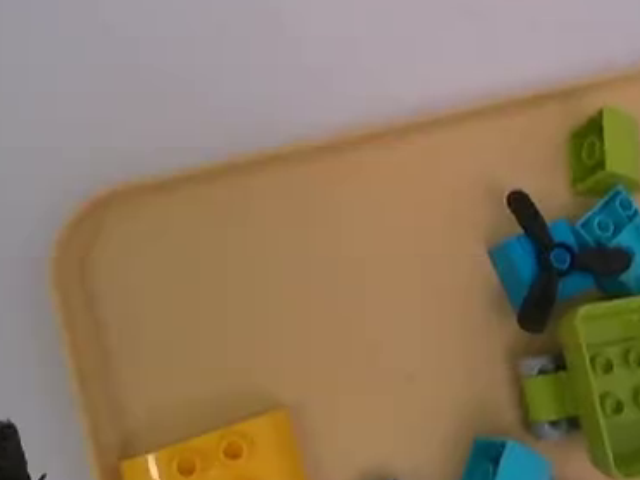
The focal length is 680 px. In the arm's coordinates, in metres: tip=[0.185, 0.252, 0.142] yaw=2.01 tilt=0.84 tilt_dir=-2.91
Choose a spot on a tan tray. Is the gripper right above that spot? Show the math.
Tan tray: at (306, 273)
Spot straight below the gripper: (253, 456)
Error right in the picture: about 0.020 m
Error up in the picture: about 0.073 m
Picture right, in the arm's axes = (cos(yaw), sin(yaw)) = (cos(2.01), sin(2.01)) = (-0.425, 0.905)
Picture up, in the arm's axes = (-sin(yaw), cos(yaw)) = (-0.905, -0.425)
Move = error right * picture right + error up * picture up = 0.020 * (-0.425, 0.905) + 0.073 * (-0.905, -0.425) = (-0.075, -0.013) m
Target = tip + move = (0.185, 0.252) + (-0.075, -0.013) = (0.110, 0.239) m
Length of the move = sqrt((-0.075)^2 + (-0.013)^2) = 0.076 m
Lined up (within 0.02 m)? 0.076 >= 0.02, so no
